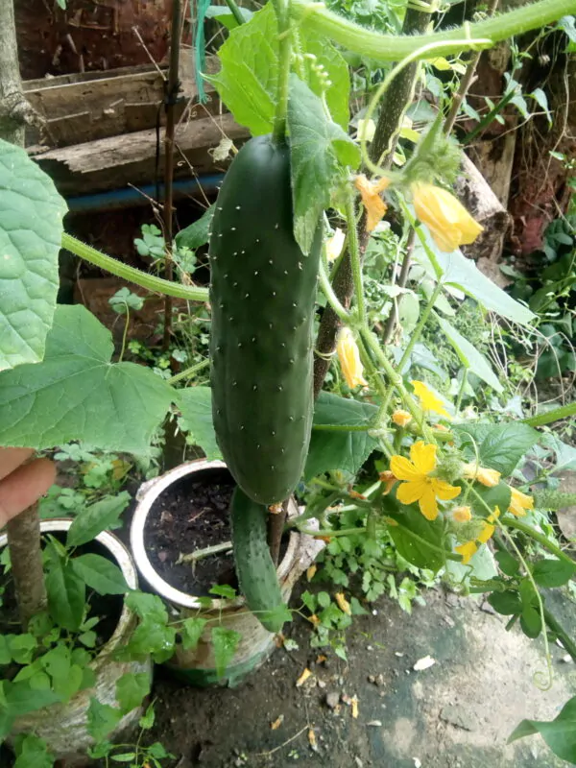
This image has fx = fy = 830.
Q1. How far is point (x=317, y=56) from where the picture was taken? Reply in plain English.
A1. The camera is 0.627 metres from point (x=317, y=56).

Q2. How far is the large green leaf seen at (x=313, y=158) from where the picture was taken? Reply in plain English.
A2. The camera is 0.552 metres from the large green leaf seen at (x=313, y=158).

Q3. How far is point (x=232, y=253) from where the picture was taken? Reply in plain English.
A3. The camera is 0.597 metres from point (x=232, y=253).

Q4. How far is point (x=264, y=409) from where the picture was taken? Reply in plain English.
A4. The camera is 0.641 metres from point (x=264, y=409).

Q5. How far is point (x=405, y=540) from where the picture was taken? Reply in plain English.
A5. The camera is 0.805 metres from point (x=405, y=540).

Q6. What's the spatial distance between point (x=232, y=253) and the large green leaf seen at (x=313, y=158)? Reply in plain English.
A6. Around 0.091 metres, point to point.

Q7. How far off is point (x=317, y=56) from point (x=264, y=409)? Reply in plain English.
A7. Approximately 0.270 metres.

